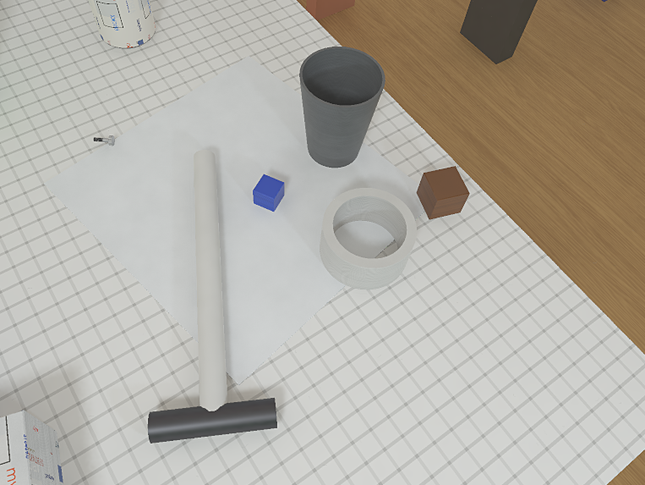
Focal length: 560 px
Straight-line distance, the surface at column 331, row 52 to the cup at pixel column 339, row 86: 2 inches.
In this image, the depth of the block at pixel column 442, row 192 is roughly 24 inches.
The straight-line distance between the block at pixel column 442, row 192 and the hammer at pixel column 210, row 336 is 11 inches.
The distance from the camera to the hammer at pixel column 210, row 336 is 20 inches.
